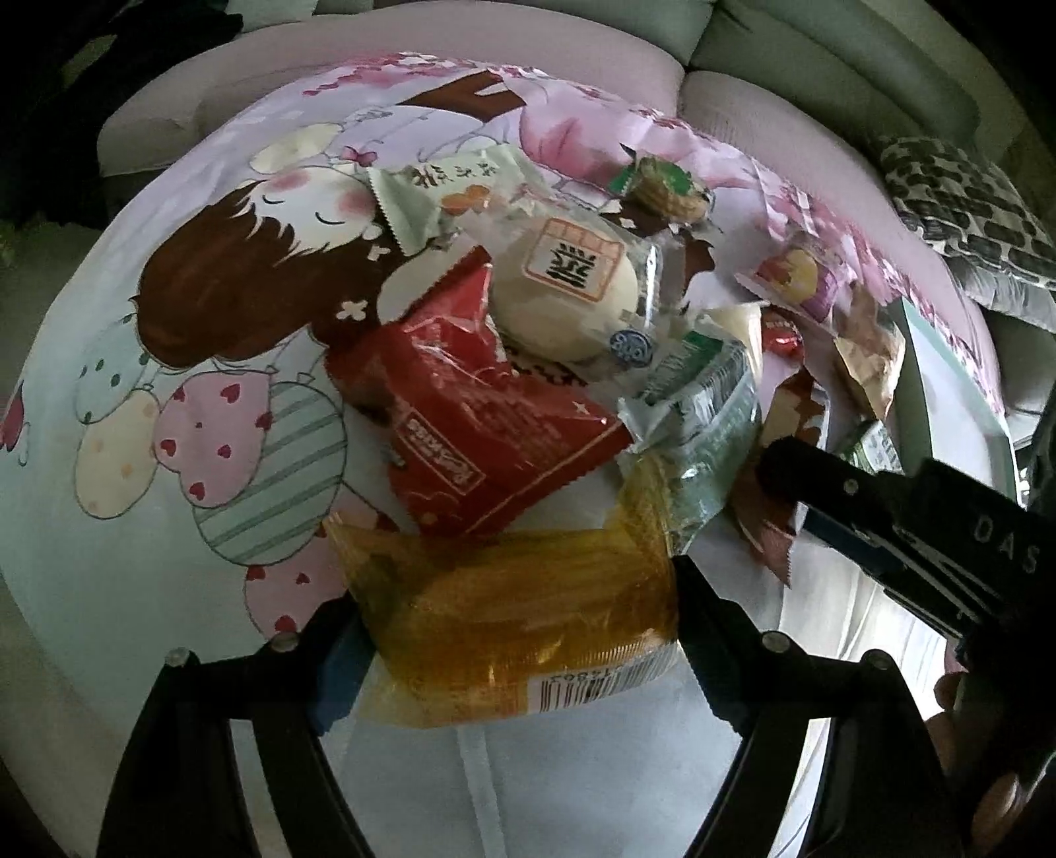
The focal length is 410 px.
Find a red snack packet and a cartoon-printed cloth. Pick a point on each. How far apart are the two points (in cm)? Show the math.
Red snack packet: pixel (486, 439), depth ≈ 10.8 cm
Cartoon-printed cloth: pixel (181, 442), depth ≈ 12.6 cm
Difference in the image plane ≈ 13.5 cm
Depth difference = 12.6 - 10.8 = 1.8 cm
Total distance = √(difference in the image plane² + depth difference²) = √(13.5² + 1.8²) = 13.6 cm
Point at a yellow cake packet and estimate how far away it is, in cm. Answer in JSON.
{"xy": [533, 621], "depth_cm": 8.5}
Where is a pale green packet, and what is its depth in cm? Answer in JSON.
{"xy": [416, 195], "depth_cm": 16.4}
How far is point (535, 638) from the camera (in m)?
0.082
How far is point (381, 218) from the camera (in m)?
0.176
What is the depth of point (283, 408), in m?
0.138
